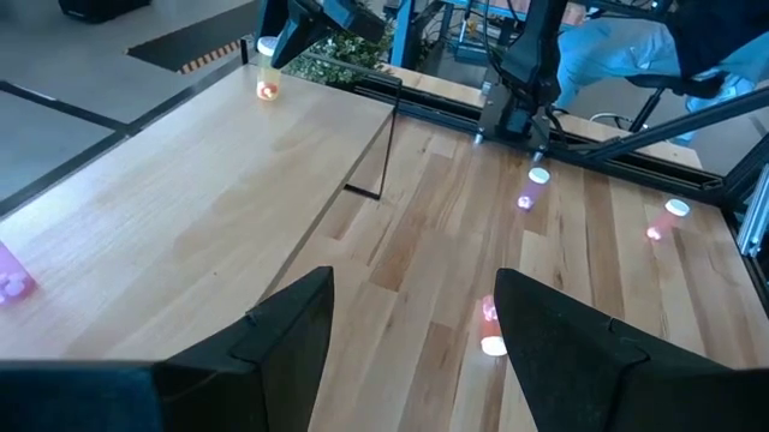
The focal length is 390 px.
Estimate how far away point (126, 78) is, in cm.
234.1
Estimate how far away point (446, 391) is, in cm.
37.4
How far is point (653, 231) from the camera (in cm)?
57.1
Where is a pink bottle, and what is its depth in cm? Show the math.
Location: (677, 208)
Edge pixels: (648, 237), (683, 202)
Size in the image = √((683 − 648)² + (237 − 202)²) = 49 px
Real size ≈ 6.8 cm
Distance = focal length × real size / size in the image = 390 × 6.8 / 49 = 54.1 cm
